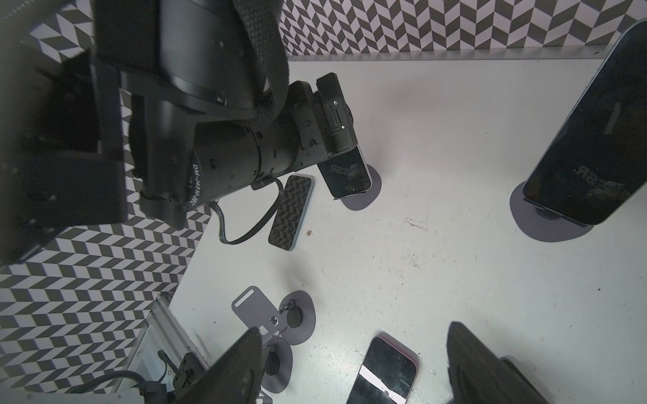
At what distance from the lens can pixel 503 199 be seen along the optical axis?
1.028 feet

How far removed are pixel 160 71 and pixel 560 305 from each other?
1.313 feet

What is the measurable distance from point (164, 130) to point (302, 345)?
37.4 cm

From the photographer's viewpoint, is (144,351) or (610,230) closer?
(610,230)

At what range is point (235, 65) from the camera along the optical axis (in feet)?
0.376

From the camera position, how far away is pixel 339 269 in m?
0.394

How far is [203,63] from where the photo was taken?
107 millimetres

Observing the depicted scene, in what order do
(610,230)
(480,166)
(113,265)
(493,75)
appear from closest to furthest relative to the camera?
(610,230) < (480,166) < (493,75) < (113,265)

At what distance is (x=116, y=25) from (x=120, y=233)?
0.624 m

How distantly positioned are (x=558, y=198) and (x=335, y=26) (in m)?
0.526

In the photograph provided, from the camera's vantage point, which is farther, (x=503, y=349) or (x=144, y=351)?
(x=144, y=351)

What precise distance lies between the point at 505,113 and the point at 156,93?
0.417m

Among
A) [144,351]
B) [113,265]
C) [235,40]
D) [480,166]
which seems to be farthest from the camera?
[144,351]

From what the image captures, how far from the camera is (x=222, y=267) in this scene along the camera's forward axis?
53.1 cm

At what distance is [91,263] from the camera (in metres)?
0.496

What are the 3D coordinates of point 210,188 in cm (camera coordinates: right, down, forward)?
(-8.4, -1.4, 13.7)

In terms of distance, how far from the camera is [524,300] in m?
0.274

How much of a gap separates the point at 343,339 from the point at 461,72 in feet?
1.538

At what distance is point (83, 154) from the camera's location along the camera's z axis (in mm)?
98

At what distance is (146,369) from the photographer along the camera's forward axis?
0.558m

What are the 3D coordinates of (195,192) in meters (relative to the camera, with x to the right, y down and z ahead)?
(-0.091, -0.011, 0.133)

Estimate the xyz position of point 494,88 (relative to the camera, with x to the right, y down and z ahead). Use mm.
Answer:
(235, -188, 361)

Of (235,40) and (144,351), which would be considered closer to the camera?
(235,40)
